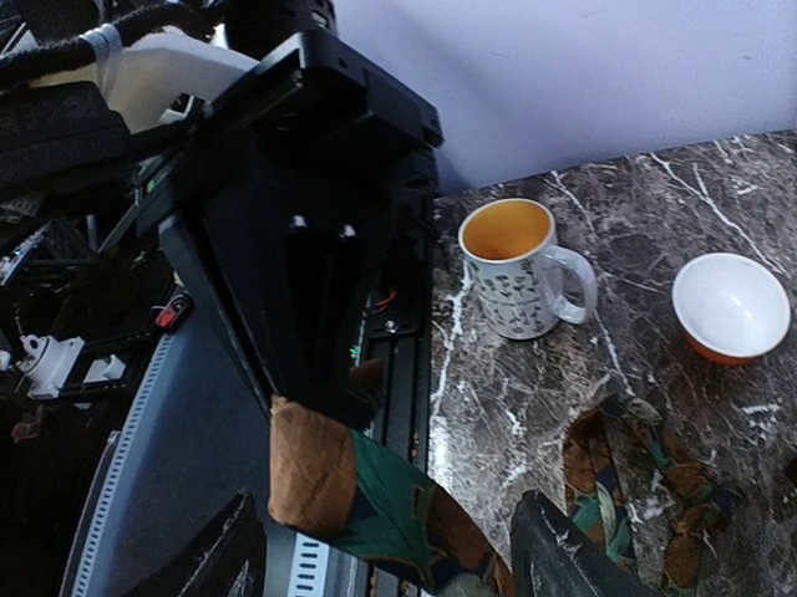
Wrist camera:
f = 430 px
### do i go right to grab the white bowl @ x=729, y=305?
yes

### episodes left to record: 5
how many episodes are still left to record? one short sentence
There are 5 episodes left to record.

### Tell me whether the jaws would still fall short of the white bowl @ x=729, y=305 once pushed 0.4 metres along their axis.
no

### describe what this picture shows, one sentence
A black robot gripper is next to a dark marbled surface with a patterned mug, a small bowl and some camouflage fabric on it, with a pale wall behind.

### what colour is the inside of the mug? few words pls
yellow-orange

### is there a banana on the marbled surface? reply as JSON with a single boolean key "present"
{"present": false}

